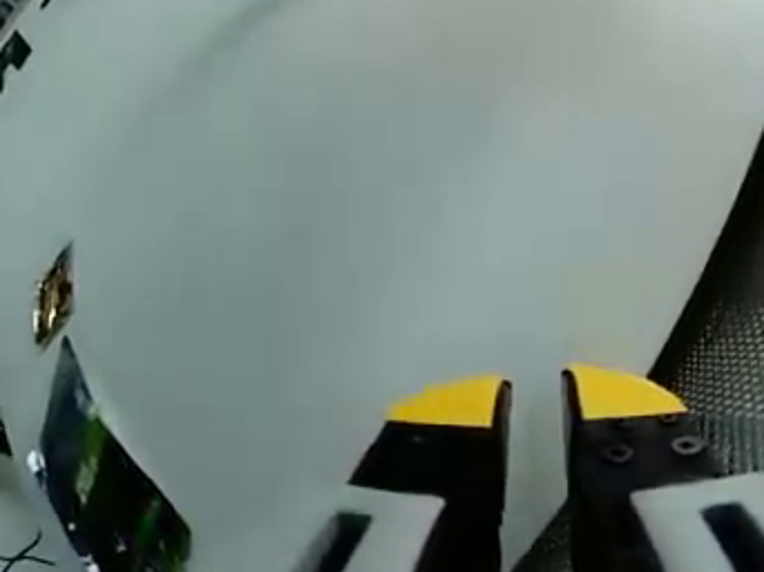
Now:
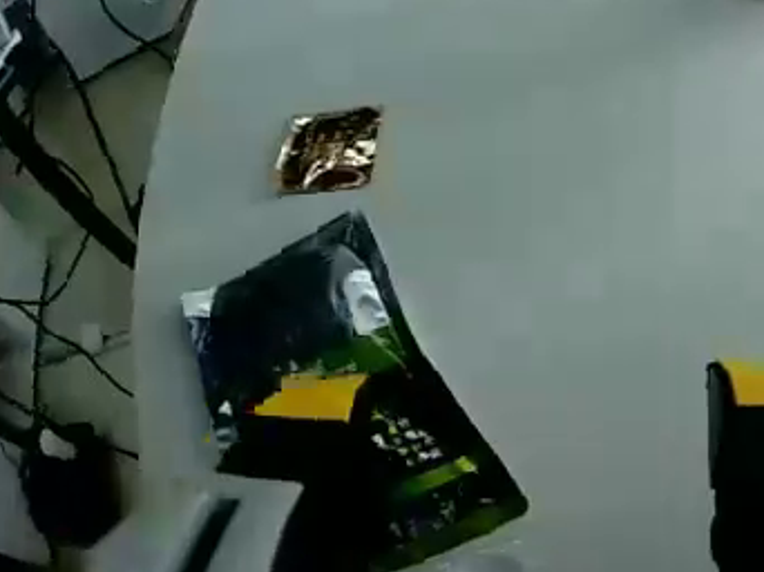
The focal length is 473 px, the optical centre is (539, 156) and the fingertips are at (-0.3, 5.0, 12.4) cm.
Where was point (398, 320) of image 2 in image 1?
[105, 435]
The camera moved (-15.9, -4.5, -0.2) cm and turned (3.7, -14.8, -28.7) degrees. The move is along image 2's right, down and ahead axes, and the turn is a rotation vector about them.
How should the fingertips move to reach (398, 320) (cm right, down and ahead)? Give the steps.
Same point in image 1: (105, 435)
Lens distortion: too large to triangulate
Depth by eye ≈ 18.7 cm
Right of the camera ≈ -6.0 cm
Down from the camera ≈ 7.0 cm
From the fingertips = (right, down, depth) − fingertips = (-6.0, 7.0, 18.7) − (-0.3, 5.0, 12.4) = (-5.7, 2.0, 6.3) cm
Would closing now pinch that exact spot? no
